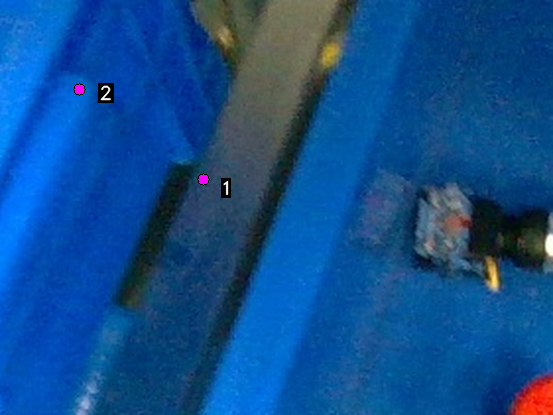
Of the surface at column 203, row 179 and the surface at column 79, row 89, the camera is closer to the surface at column 79, row 89.
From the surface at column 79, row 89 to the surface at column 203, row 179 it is 5.3 inches.
